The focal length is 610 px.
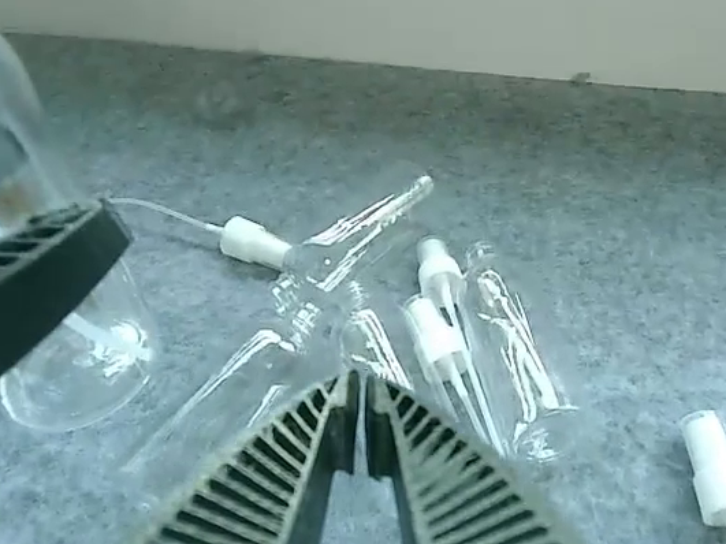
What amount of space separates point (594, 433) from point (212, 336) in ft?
0.625

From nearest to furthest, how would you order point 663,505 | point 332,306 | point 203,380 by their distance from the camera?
point 663,505, point 203,380, point 332,306

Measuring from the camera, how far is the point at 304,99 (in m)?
0.465

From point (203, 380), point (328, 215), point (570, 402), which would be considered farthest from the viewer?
point (328, 215)

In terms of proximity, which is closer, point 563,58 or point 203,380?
point 203,380

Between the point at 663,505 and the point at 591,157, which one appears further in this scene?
the point at 591,157

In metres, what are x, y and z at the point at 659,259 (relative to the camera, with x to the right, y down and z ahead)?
(0.164, -0.007, 0.331)

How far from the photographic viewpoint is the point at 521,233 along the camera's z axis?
35.3 centimetres

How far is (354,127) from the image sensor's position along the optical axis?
1.432 ft

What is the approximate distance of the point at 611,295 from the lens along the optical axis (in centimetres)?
31.7

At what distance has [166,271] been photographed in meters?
0.355

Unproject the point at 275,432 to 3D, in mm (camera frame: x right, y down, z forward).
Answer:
(-15, 28, 107)

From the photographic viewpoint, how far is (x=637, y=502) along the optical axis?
0.245 metres

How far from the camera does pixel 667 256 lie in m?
0.332

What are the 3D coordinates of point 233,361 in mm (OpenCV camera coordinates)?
(-64, 44, 309)

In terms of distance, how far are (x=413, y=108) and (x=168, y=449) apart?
11.19 inches

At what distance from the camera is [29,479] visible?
27.7 cm

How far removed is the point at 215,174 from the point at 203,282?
0.096 metres

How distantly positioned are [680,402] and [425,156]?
218 mm

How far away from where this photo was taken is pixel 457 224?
36.2 centimetres

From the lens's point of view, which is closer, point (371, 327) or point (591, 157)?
point (371, 327)

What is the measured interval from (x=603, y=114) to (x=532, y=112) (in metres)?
0.049

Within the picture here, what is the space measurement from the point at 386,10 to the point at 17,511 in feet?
1.264
